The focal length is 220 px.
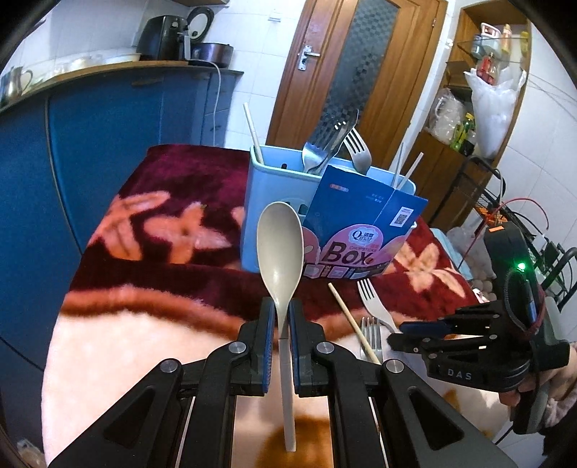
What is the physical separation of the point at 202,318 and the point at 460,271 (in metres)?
0.588

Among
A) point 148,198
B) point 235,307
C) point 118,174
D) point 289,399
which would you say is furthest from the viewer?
point 118,174

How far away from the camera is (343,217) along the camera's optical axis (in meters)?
0.179

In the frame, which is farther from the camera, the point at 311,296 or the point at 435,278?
the point at 435,278

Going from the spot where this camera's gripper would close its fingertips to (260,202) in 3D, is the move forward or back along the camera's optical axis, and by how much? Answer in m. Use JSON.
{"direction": "forward", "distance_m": 0.042}

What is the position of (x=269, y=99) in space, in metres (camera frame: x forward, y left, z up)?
(1.206, 0.093, 0.941)

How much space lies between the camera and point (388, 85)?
1.000 metres

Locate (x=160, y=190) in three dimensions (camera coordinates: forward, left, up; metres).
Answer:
(0.275, 0.174, 0.080)

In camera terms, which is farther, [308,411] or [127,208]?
[127,208]

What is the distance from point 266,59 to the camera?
102.2cm

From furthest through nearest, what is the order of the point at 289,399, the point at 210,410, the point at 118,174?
the point at 118,174
the point at 289,399
the point at 210,410

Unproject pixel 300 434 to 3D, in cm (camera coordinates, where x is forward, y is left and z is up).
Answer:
(11.6, -1.2, -13.4)

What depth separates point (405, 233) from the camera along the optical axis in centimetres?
21.4

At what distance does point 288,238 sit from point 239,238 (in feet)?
0.448

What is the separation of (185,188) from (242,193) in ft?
0.279

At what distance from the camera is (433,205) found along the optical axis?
2.874 feet

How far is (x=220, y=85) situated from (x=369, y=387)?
1357mm

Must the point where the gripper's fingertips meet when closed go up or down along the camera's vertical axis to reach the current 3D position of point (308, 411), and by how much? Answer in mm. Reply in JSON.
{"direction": "down", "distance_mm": 88}

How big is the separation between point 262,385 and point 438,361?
12.7 centimetres

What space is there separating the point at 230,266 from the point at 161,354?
119 millimetres

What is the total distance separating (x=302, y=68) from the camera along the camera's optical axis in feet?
3.346

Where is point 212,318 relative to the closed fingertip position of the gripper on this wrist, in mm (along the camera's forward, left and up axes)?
(40, 58, -25)

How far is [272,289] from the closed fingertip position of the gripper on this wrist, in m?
0.013

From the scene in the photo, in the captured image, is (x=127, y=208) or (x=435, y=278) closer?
(x=127, y=208)

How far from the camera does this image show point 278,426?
119mm

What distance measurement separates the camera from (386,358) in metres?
0.175

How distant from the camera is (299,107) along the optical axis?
3.926 feet
